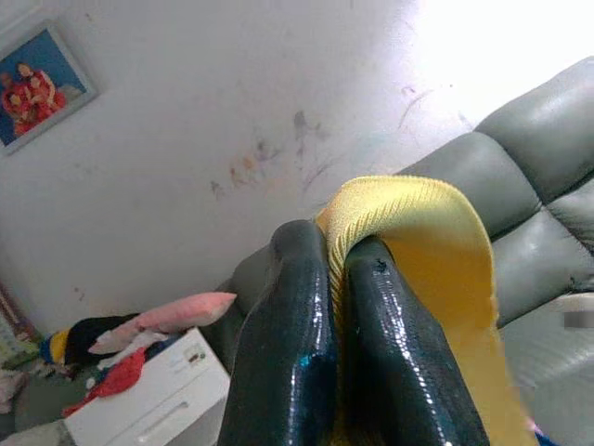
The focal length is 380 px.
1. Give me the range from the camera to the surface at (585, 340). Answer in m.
0.933 meters
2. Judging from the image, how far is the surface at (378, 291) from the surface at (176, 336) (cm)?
108.4 centimeters
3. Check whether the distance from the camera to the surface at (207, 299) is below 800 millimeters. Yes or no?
no
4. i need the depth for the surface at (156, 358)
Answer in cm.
98.3 centimeters
